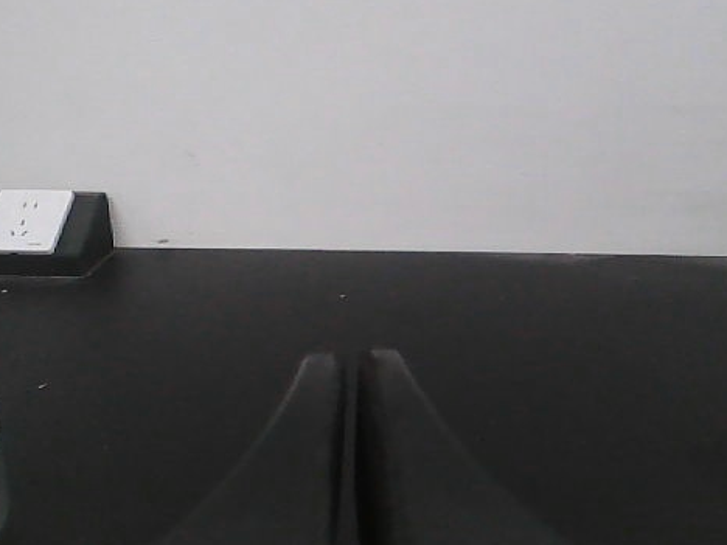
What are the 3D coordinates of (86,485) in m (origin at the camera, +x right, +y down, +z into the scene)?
(-0.180, 0.137, 0.513)

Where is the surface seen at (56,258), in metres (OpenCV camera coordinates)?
(-0.326, -0.015, 0.823)

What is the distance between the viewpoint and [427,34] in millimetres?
801

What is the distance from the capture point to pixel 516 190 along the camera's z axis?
870 millimetres

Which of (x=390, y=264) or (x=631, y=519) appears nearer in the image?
(x=631, y=519)

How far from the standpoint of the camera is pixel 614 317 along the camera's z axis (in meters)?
0.742

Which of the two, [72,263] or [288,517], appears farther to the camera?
[72,263]

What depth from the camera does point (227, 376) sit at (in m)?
0.639

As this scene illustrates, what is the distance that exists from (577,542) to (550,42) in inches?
20.62

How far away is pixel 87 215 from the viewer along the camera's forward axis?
2.823 ft

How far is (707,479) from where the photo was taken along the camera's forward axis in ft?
1.725

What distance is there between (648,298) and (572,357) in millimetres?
160

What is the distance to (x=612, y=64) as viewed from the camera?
80.6 centimetres

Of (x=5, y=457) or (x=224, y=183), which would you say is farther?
(x=224, y=183)

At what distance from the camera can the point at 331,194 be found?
88.1cm

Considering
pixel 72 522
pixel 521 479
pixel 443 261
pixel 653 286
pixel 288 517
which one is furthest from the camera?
pixel 443 261

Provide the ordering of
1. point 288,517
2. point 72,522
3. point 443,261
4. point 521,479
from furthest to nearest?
point 443,261 → point 521,479 → point 72,522 → point 288,517

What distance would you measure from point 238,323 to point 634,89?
47.9cm

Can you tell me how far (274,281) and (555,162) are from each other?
33.6cm

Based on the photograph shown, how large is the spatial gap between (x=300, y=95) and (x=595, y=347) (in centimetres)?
40.2

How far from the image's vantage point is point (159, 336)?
0.704 m

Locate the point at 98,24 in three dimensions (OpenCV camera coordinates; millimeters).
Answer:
(-284, -267, 812)

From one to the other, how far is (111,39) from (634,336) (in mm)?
611
